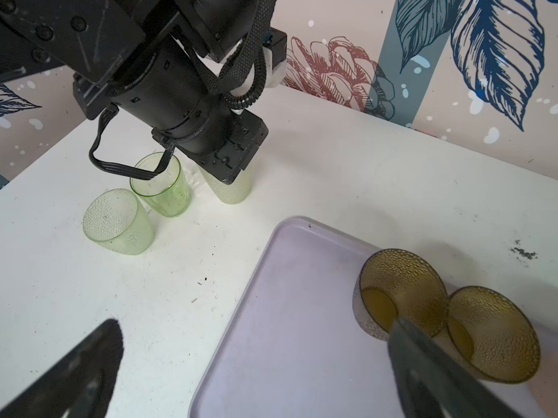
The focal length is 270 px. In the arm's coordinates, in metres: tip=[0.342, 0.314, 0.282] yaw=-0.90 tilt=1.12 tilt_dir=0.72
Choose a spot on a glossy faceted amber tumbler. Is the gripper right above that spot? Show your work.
Glossy faceted amber tumbler: at (401, 288)
Spot straight below the gripper: (280, 374)
Error right in the picture ~ 0.142 m
Error up in the picture ~ 0.071 m
Picture right, in the arm's axes = (cos(yaw), sin(yaw)) = (cos(-0.90), sin(-0.90)) = (0.622, -0.783)
Picture up, in the arm's axes = (-sin(yaw), cos(yaw)) = (0.783, 0.622)
Move = error right * picture right + error up * picture up = 0.142 * (0.622, -0.783) + 0.071 * (0.783, 0.622) = (0.144, -0.067) m
Target = tip + move = (0.342, 0.314) + (0.144, -0.067) = (0.486, 0.247) m
Length of the move = sqrt(0.144**2 + (-0.067)**2) = 0.159 m
Lined up (within 0.02 m)? 0.159 >= 0.02, so no
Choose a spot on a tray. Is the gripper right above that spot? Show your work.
Tray: at (296, 365)
Spot straight below the gripper: (280, 374)
Error right in the picture ~ 0.019 m
Error up in the picture ~ 0.008 m
Picture right, in the arm's axes = (cos(yaw), sin(yaw)) = (cos(-0.90), sin(-0.90)) = (0.622, -0.783)
Picture up, in the arm's axes = (-sin(yaw), cos(yaw)) = (0.783, 0.622)
Move = error right * picture right + error up * picture up = 0.019 * (0.622, -0.783) + 0.008 * (0.783, 0.622) = (0.018, -0.010) m
Target = tip + move = (0.342, 0.314) + (0.018, -0.010) = (0.360, 0.304) m
Length of the move = sqrt(0.018**2 + (-0.010)**2) = 0.021 m
Lined up (within 0.02 m)? 0.021 >= 0.02, so no
